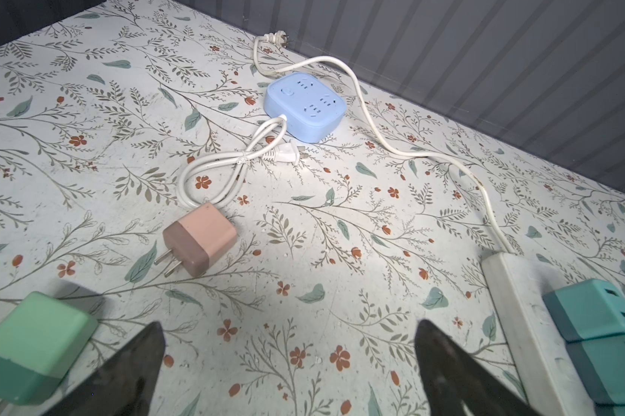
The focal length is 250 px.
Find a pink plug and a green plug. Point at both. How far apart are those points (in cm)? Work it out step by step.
Pink plug: at (201, 239), depth: about 20.3 cm
Green plug: at (27, 348), depth: about 14.2 cm
Difference across the image: about 9.1 cm
Depth difference = 20.3 - 14.2 = 6.1 cm
Straight-line distance = sqrt(difference across the image^2 + depth difference^2) = sqrt(9.1^2 + 6.1^2) = 11.0 cm
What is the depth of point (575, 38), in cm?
39.3
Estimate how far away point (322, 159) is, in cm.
33.0
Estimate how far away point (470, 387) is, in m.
0.066
